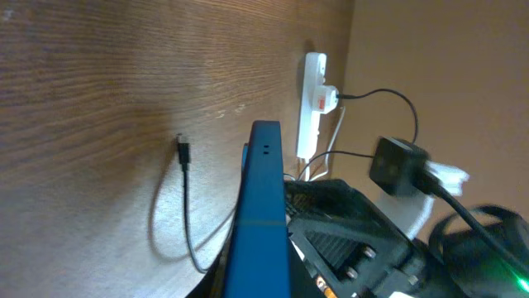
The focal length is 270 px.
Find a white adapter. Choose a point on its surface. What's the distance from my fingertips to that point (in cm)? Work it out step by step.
Where the fingertips would meet: at (262, 244), depth ≈ 9.5 cm
White adapter: at (318, 96), depth ≈ 48.7 cm
Ahead = object depth - fingertip depth = 48.7 - 9.5 = 39.2 cm
Right of the fingertips ≈ 9.8 cm
Down from the fingertips ≈ -13.0 cm
Straight-line distance = sqrt(ahead^2 + right^2 + down^2) = sqrt(39.2^2 + 9.8^2 + (-13.0)^2) = 42.4 cm
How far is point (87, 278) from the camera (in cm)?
18.5
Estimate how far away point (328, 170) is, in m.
0.90
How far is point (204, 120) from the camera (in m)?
0.27
